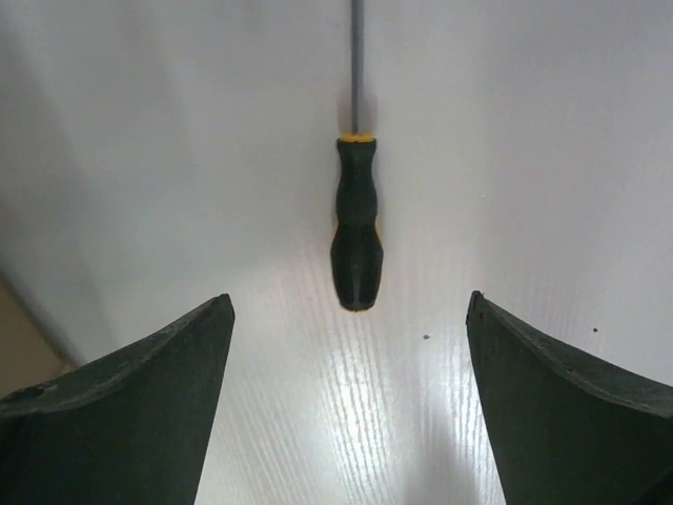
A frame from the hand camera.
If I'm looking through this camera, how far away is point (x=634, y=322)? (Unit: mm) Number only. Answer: 239
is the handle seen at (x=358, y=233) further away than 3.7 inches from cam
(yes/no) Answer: Yes.
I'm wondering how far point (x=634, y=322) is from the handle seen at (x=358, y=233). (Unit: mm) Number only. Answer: 164
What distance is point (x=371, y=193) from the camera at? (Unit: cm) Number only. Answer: 19.8
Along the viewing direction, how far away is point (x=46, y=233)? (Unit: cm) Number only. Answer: 23.0
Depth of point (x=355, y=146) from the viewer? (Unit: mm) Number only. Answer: 187
